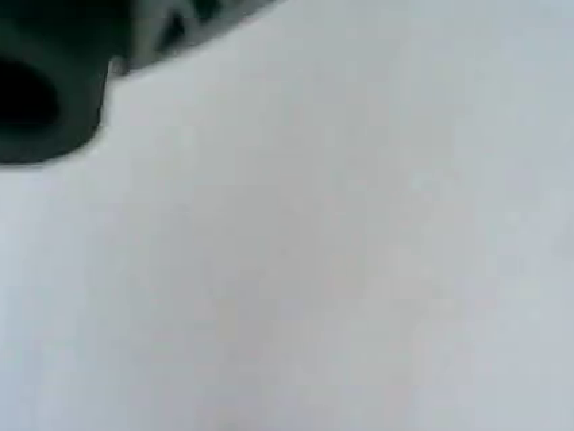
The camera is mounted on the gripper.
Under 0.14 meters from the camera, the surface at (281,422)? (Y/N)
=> N
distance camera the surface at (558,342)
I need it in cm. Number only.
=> 27.0
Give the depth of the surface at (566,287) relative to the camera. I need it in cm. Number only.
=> 27.5
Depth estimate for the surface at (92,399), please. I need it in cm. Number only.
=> 29.7
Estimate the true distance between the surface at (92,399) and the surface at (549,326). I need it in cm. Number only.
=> 21.7
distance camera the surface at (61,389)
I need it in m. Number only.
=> 0.301
